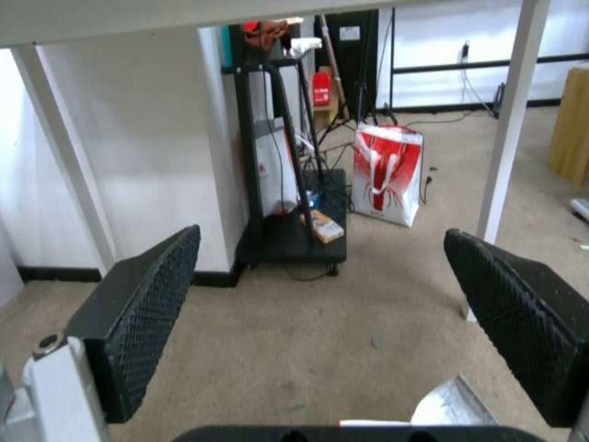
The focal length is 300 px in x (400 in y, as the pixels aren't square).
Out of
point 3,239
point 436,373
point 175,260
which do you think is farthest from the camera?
point 3,239

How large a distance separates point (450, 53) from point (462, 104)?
14.10 inches

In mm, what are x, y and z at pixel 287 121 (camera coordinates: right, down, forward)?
(-28, -249, 969)

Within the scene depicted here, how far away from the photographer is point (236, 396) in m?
0.768

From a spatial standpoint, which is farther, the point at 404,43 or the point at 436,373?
the point at 404,43

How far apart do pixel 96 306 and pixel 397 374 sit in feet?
2.700

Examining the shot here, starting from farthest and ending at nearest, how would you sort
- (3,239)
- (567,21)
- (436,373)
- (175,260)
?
(567,21), (3,239), (436,373), (175,260)

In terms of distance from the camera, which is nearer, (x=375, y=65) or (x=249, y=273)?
(x=249, y=273)

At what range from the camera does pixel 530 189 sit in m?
1.482

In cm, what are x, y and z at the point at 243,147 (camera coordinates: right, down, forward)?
(-18.0, -19.5, 102.2)

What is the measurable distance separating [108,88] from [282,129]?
57.2cm

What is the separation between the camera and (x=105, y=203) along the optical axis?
103.9 centimetres

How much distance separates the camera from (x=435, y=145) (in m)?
2.050

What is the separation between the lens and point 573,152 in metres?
1.499

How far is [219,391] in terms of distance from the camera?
784 mm

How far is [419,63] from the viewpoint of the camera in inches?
102.61

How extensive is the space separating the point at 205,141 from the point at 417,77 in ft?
7.642

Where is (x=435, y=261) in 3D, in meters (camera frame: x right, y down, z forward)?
(0.523, 0.109, 1.113)

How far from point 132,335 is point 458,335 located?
959mm

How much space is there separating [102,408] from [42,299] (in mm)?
1425

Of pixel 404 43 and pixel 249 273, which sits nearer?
pixel 249 273

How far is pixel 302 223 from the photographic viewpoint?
4.022ft

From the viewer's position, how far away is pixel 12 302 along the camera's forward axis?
1.130 metres
